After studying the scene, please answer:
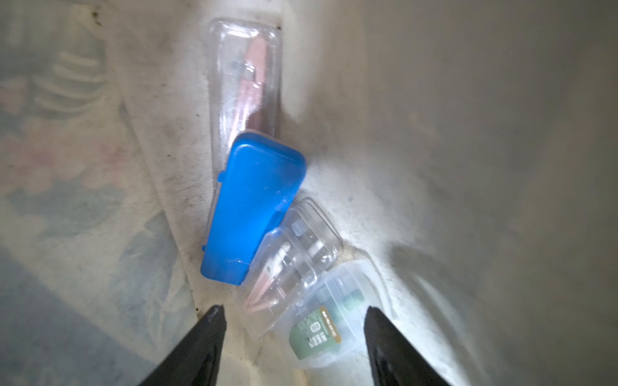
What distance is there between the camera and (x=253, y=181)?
5.51 inches

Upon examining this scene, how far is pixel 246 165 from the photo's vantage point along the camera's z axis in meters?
0.133

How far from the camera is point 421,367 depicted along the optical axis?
2.41 inches

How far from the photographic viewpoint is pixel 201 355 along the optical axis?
72 millimetres

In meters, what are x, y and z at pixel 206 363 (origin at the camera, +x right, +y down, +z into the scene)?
(-0.034, 0.057, 0.078)

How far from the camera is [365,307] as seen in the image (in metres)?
0.152

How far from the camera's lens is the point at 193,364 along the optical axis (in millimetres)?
68

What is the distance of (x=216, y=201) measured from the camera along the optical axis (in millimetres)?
152

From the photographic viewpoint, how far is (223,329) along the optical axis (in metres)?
0.098

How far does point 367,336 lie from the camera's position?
9.2 cm
